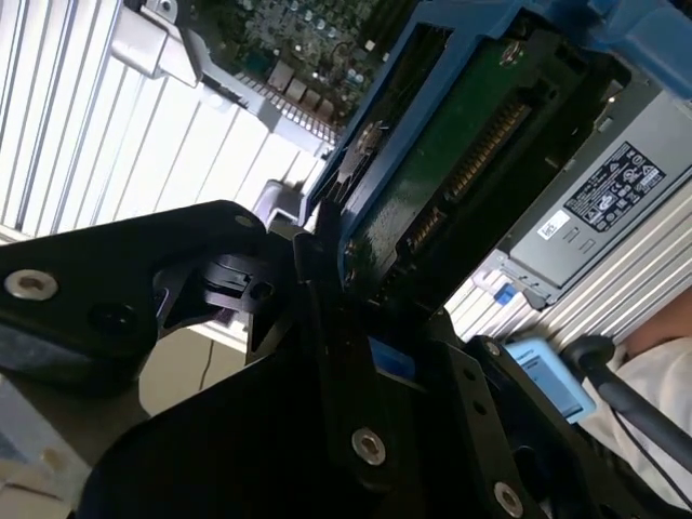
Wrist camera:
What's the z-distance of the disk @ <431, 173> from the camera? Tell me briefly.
About 4.2 inches from the camera.

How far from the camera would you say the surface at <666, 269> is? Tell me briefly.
22.8 inches.

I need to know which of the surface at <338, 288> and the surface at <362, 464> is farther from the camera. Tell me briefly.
It would be the surface at <338, 288>.

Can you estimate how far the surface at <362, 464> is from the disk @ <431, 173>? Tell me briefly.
Roughly 2.8 inches in a straight line.

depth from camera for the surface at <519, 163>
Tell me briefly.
It's 3.7 inches away.

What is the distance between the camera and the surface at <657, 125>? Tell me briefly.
It's roughly 12.5 inches from the lens.

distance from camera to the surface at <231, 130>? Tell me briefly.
Maybe 18.9 inches.

